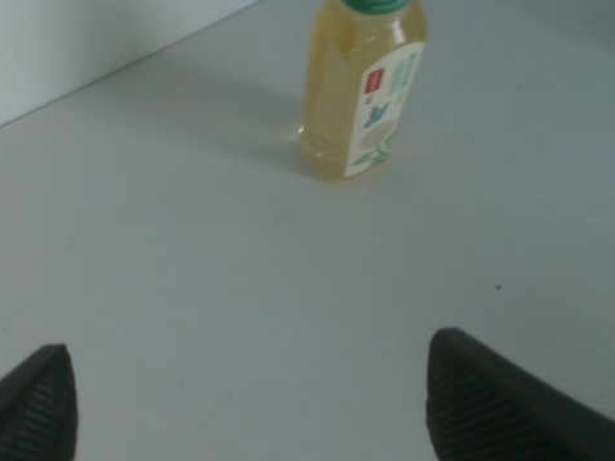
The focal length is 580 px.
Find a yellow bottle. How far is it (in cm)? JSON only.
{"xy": [368, 39], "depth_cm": 33.4}
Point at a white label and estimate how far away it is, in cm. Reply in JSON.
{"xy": [387, 77], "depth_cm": 35.6}
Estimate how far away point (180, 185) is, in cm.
46.6
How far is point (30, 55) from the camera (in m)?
0.47
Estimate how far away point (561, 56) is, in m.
0.51
